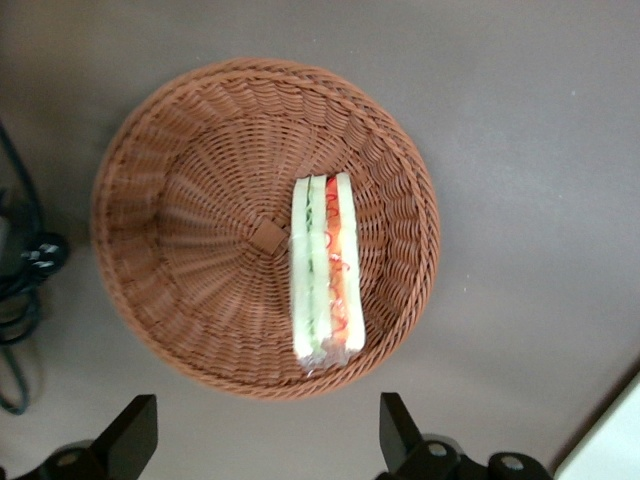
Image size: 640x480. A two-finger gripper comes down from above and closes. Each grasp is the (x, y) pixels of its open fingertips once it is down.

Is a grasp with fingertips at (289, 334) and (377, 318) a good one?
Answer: Yes

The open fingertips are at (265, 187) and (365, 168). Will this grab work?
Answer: No

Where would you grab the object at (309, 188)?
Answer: [[269, 309], [384, 294]]

